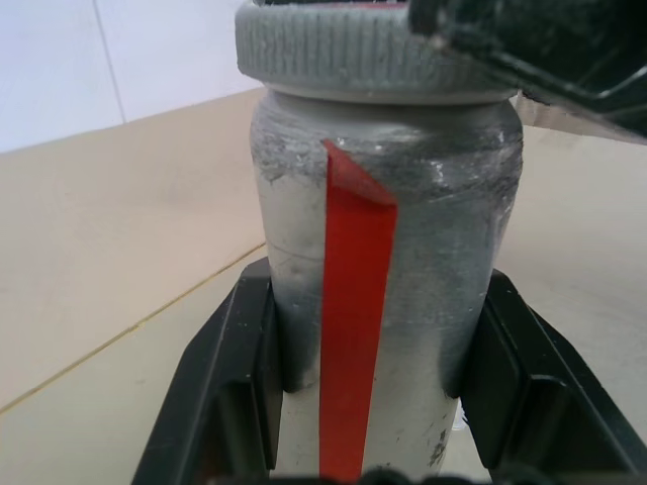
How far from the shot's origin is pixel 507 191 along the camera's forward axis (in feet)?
0.20

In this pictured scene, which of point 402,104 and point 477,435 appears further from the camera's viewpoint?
point 477,435

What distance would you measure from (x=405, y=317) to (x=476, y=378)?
0.081 feet

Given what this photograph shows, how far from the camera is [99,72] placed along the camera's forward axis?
1.785 feet

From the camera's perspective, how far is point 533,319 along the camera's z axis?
6.9 cm

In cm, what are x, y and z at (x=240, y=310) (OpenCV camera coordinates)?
(-1.5, 1.2, 7.0)

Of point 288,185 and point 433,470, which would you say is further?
point 433,470

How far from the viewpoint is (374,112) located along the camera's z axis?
5.4 centimetres

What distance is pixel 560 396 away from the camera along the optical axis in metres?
0.06

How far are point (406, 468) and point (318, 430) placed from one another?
2.3 cm

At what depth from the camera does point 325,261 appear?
5.9 centimetres

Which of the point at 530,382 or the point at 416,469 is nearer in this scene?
the point at 530,382

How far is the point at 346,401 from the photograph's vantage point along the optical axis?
0.07 metres

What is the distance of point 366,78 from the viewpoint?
51 millimetres

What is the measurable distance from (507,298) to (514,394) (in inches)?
0.71

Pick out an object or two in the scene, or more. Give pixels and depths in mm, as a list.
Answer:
- jar (404, 264): 58 mm

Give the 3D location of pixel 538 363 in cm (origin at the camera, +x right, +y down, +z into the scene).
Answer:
(3.3, 1.8, 6.1)

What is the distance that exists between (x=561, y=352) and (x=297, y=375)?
46 mm
